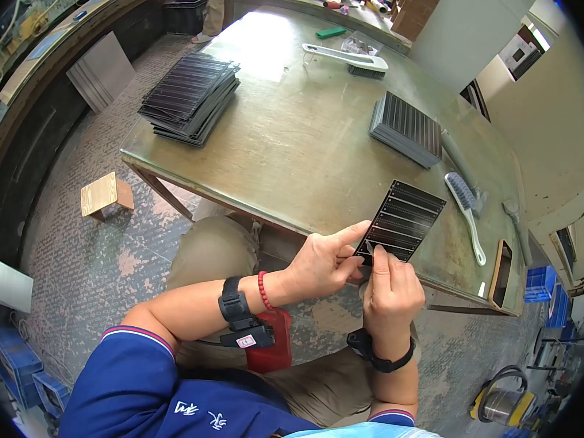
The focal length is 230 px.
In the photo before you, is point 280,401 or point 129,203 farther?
point 129,203

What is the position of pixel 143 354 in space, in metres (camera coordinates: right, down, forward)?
(-0.154, 0.146, 0.166)

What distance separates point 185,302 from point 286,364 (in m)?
0.41

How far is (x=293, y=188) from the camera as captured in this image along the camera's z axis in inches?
12.37

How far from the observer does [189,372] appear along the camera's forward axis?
1.053 ft

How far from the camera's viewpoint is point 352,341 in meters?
0.30

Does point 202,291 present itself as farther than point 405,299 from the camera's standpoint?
Yes

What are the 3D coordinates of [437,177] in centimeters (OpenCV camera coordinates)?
(29.0, -7.9, 37.1)

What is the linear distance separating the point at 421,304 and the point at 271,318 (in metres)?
0.70

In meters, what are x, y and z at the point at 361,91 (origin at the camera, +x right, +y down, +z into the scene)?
(0.147, -0.262, 0.393)

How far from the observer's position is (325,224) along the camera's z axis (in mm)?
310

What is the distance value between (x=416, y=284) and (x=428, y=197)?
4.22 inches

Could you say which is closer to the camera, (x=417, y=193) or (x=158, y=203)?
(x=417, y=193)

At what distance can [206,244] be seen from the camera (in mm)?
302

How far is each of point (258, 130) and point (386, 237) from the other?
0.795 feet

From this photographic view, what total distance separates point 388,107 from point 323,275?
292mm

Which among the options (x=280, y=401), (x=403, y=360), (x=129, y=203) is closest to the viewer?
(x=403, y=360)

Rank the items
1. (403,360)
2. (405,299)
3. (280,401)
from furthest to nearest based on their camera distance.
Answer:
(280,401), (403,360), (405,299)

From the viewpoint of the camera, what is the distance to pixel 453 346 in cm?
109.7

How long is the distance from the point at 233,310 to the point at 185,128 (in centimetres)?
23.9

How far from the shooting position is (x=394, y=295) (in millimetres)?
221

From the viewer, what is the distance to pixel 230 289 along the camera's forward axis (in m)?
0.27

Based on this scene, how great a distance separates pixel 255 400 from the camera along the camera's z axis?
24.7 centimetres
